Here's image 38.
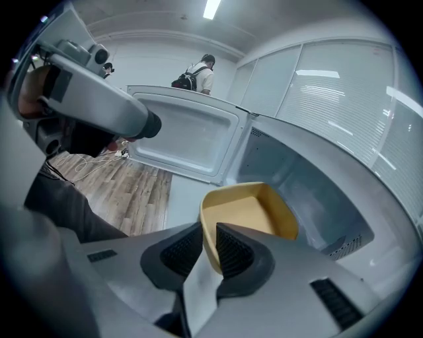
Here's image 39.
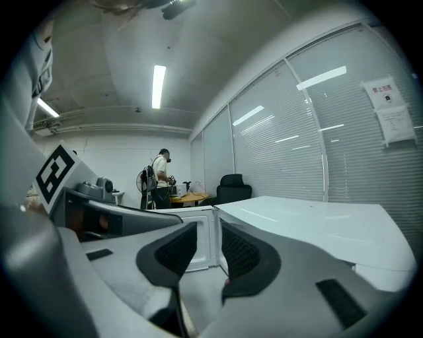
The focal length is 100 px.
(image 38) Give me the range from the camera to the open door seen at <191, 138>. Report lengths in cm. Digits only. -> 26.4
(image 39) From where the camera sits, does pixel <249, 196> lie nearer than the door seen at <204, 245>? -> no
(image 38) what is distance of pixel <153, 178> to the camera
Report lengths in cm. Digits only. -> 120.3
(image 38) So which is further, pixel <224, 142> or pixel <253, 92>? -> pixel <253, 92>
